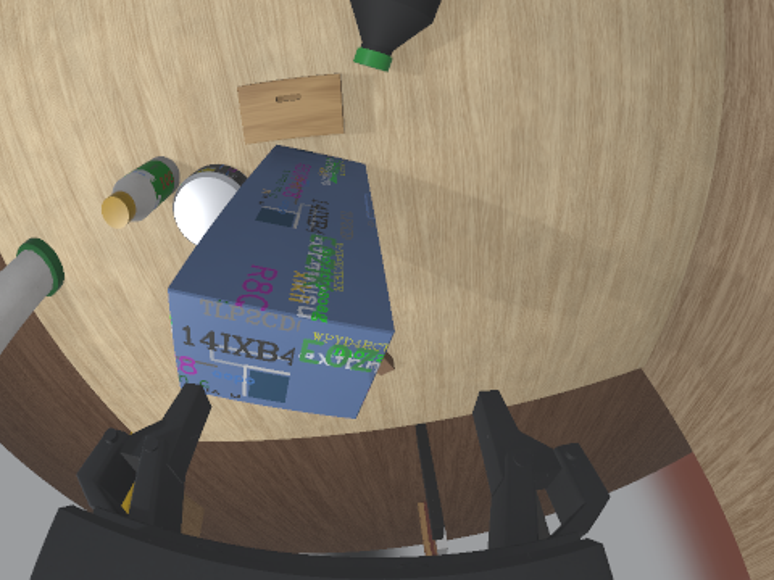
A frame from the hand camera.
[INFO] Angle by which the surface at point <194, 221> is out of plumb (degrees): 90
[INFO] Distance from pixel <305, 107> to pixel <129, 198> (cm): 16.7
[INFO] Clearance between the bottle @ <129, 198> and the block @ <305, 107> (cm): 9.1
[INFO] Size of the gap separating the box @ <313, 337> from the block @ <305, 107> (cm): 1.1
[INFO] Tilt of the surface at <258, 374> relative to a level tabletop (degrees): 0
